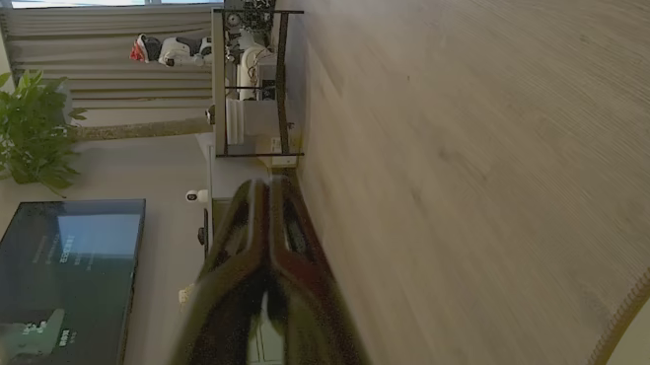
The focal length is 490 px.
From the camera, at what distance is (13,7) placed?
3455 mm

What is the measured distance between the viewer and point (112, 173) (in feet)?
10.482

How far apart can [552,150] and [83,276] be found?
2427 millimetres

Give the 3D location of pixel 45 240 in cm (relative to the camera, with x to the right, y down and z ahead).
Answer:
(-159.4, 34.0, 270.5)

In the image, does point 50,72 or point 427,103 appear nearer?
point 427,103

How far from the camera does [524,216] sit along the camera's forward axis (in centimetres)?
83.2

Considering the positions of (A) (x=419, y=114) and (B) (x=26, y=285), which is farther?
(B) (x=26, y=285)

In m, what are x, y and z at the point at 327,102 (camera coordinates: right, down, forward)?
(0.012, -0.331, 2.024)

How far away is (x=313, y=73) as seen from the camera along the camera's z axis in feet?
7.387

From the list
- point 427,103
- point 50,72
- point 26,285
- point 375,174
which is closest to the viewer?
point 427,103

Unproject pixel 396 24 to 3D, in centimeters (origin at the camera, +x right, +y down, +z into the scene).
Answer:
(18.5, -41.1, 126.6)

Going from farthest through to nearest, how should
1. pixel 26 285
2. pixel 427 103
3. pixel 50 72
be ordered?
1. pixel 50 72
2. pixel 26 285
3. pixel 427 103

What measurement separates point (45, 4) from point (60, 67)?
1.692ft

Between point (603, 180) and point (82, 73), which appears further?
point (82, 73)

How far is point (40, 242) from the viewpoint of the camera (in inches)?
106.17

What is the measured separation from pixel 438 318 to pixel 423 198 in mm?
263

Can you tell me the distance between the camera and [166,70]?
12.464 ft

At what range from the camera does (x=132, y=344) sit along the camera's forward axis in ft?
7.509

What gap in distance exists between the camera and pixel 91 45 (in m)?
3.653

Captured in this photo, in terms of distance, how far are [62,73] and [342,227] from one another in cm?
302.2

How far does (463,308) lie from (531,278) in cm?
25.8

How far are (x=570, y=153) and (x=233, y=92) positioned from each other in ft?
8.081

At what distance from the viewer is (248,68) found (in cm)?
306.2
